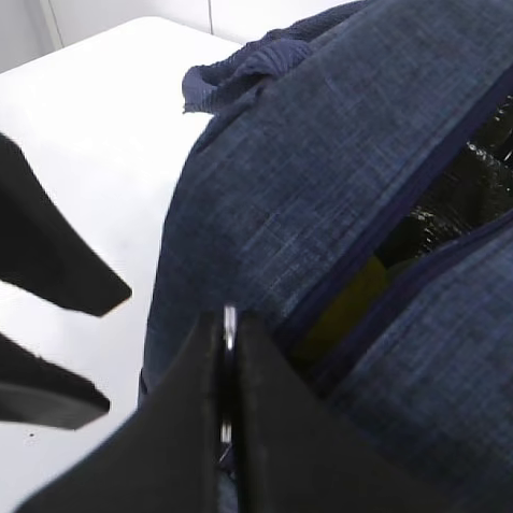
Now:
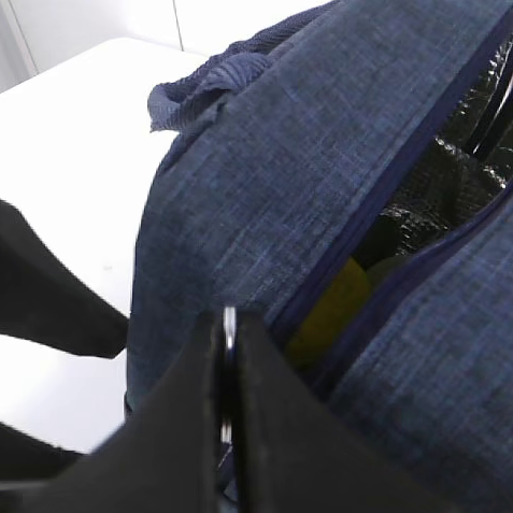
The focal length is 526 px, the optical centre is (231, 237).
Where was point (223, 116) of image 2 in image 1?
[261, 100]
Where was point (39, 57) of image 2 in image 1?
[65, 31]
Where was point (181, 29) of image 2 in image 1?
[210, 14]
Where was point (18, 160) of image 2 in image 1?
[39, 132]
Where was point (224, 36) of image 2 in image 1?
[252, 24]
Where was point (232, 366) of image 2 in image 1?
on the gripper
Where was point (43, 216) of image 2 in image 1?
[61, 189]
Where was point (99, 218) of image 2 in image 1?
[115, 195]
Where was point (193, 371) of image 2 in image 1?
on the gripper
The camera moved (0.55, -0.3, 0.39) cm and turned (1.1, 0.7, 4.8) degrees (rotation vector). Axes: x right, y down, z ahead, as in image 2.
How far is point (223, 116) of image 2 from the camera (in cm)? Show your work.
Same point in image 1: (261, 100)
Lens distortion: small
With the camera's turn undone = (261, 100) rotated by (-1.1, -0.7, -4.8) degrees = (243, 109)
Disparity in x = 243 - 223 = 20 px
Pixels from centre = 243 - 231 = 12 px
Depth = (focal length * move right - pixels from centre * move ahead) / disparity = (526 * 0.55 - 12 * 0.39) / 20 = (289.3 - 4.68) / 20 = 284.62 / 20 = 14.2 cm
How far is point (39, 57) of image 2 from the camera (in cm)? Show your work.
Same point in image 1: (65, 31)
Lens distortion: small
With the camera's turn undone = (65, 31) rotated by (-1.1, -0.7, -4.8) degrees = (43, 57)
Disparity in x = 43 - 39 = 4 px, too small to triangulate
Depth by eye: about 94.3 cm
